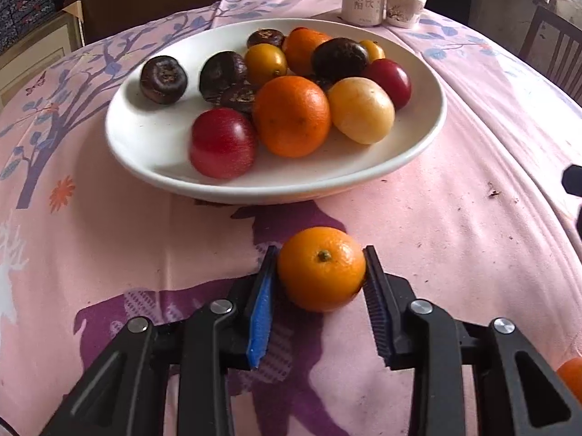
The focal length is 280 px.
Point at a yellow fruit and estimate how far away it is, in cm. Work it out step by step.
Location: (361, 110)
Edges: (356, 77), (368, 144)
Span in the image = √((368 − 356)² + (144 − 77)²) = 68 px
True span ≈ 4.0 cm
Depth = focal length × true span ÷ span in the image = 280 × 4.0 ÷ 68 = 16.5 cm
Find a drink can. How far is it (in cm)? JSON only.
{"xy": [363, 2], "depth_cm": 33.4}
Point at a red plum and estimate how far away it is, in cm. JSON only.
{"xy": [224, 142], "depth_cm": 13.1}
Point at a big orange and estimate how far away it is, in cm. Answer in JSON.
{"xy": [292, 116], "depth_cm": 13.9}
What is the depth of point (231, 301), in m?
0.079
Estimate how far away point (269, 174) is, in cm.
15.7
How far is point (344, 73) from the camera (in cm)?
18.8
